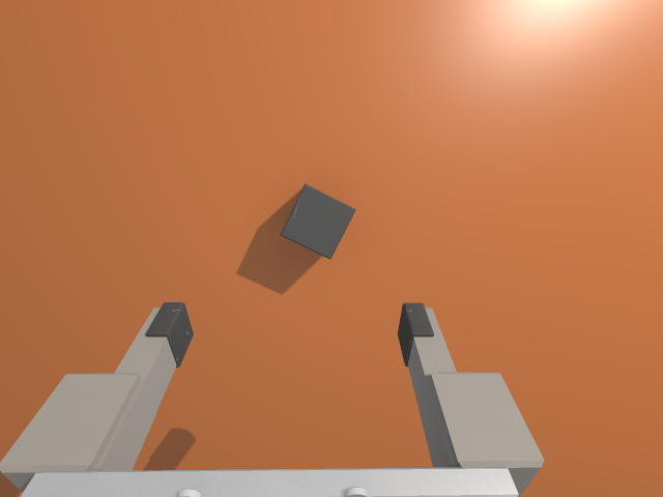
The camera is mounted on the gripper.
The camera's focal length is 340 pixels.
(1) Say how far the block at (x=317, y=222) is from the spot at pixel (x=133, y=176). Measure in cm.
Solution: About 13.2 centimeters, straight-line.
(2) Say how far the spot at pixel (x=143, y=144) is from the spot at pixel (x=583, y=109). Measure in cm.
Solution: About 30.6 centimeters, straight-line.
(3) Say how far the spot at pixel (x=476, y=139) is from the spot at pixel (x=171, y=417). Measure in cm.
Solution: About 30.5 centimeters, straight-line.
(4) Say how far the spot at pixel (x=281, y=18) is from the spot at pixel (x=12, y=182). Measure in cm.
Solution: About 20.9 centimeters, straight-line.
